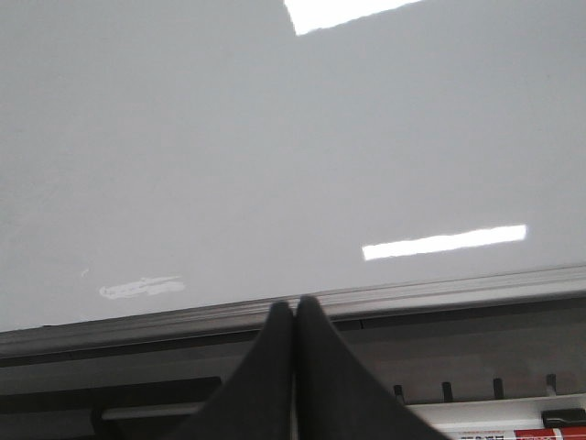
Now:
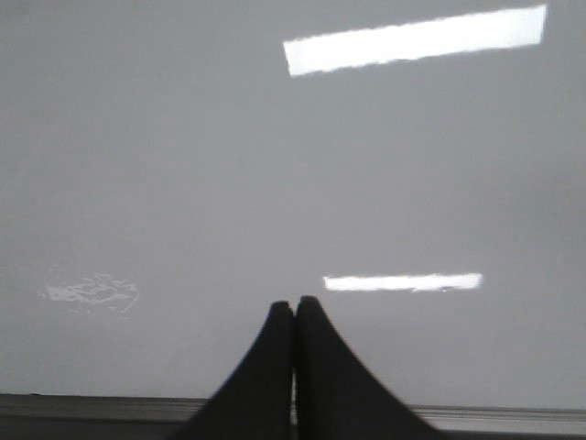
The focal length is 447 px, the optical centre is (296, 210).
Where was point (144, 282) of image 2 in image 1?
[141, 194]
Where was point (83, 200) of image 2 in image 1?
[70, 120]
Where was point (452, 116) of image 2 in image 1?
out of view
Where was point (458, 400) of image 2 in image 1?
[501, 265]
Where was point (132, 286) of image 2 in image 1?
[129, 200]
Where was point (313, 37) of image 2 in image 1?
out of view
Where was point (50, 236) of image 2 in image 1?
[41, 163]
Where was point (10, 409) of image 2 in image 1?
[21, 344]
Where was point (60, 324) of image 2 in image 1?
[62, 251]
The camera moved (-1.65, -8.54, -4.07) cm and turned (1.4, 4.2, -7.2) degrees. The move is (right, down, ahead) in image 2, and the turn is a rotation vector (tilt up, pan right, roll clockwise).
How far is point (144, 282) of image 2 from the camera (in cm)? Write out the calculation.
Same point in image 1: (141, 194)
Lens distortion: small
With the camera's turn undone = (141, 194) rotated by (-1.4, -4.2, 7.2) degrees = (106, 183)
Parallax in y = 183 - 282 = -99 px
Pixels from centre = 183 - 210 = -27 px
Depth = (focal length × move down - pixels from centre × move ahead) / parallax = (447 × (-8.54) - (-27) × (-4.07)) / (-99) = (-3817.38 - 109.89) / (-99) = -3927.27 / (-99) = 39.7 cm
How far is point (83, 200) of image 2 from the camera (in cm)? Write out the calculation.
Same point in image 1: (70, 120)
Lens distortion: small
With the camera's turn undone = (70, 120) rotated by (-1.4, -4.2, 7.2) degrees = (42, 97)
Parallax in y = 97 - 200 = -103 px
Pixels from centre = 97 - 210 = -113 px
Depth = (focal length × move down - pixels from centre × move ahead) / parallax = (447 × (-8.54) - (-113) × (-4.07)) / (-103) = (-3817.38 - 459.91) / (-103) = -4277.29 / (-103) = 41.5 cm
